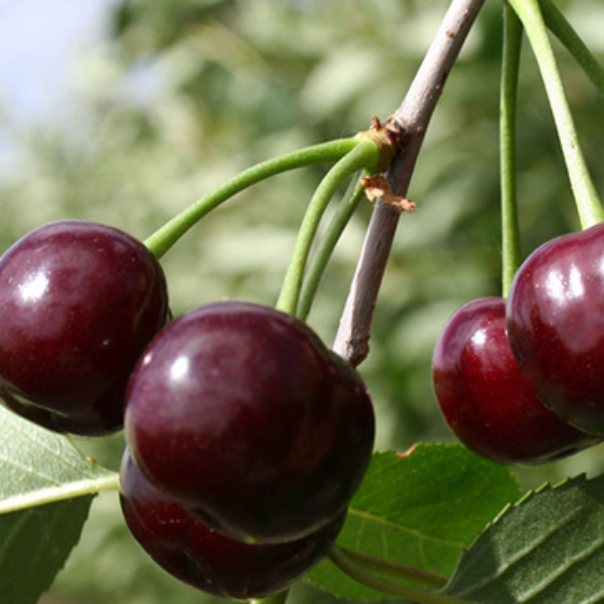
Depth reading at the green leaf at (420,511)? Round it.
0.22m
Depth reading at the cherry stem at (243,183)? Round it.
0.18m
